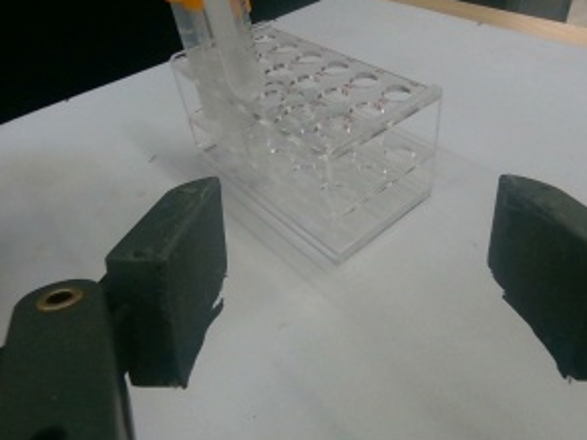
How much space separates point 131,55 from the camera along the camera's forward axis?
2.403ft

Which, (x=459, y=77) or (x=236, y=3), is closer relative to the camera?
(x=236, y=3)

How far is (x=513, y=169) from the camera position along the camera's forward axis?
0.27m

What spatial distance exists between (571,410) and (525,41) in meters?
0.37

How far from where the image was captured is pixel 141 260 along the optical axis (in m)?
0.07

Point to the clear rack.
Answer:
(344, 161)

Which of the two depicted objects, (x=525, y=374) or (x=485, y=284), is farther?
(x=485, y=284)

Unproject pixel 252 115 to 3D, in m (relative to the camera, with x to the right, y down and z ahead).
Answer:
(-0.022, -0.056, 0.236)

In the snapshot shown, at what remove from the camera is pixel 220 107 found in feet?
0.89

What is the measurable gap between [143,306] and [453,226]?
8.19 inches

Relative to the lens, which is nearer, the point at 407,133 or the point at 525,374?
the point at 525,374

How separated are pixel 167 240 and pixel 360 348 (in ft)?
0.47

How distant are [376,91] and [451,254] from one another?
9.6 cm

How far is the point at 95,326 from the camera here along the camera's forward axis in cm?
6.4

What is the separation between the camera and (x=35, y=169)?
0.34m

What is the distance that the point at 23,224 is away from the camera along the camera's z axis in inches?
11.69

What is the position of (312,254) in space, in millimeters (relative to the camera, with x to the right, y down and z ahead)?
(11, 19, 245)

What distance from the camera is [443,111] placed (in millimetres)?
333
